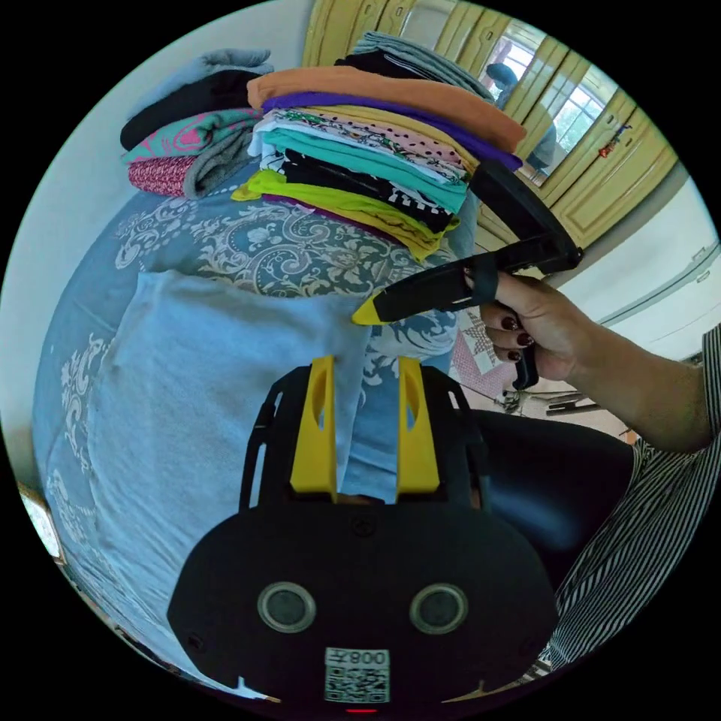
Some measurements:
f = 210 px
1. What distance separates the spot at (x=377, y=454) from the camera? Report lengths in cm. A rough figure will do.
29
2. What distance separates the spot at (x=406, y=338) from the camera? Report lengths in cm. A rough figure will do.
36
3. What distance separates the spot at (x=207, y=234) from the camera? Report lengths in cm. A rough figure will do.
37
4. What distance separates the spot at (x=327, y=537) from the camera? Report lengths in cm. A rough figure will do.
4
5. What distance separates the spot at (x=189, y=426) from the camera? Report lengths in cm. A rough figure will do.
28
6. What distance separates the spot at (x=439, y=321) from the camera? Report lengths in cm. A rough figure will do.
38
7. Depth reading at the spot at (x=310, y=209)? Report lengths in cm. A rough figure will do.
42
8. what is distance between the spot at (x=310, y=209) and the spot at (x=406, y=338)
Report lengths in cm. A rough figure will do.
40
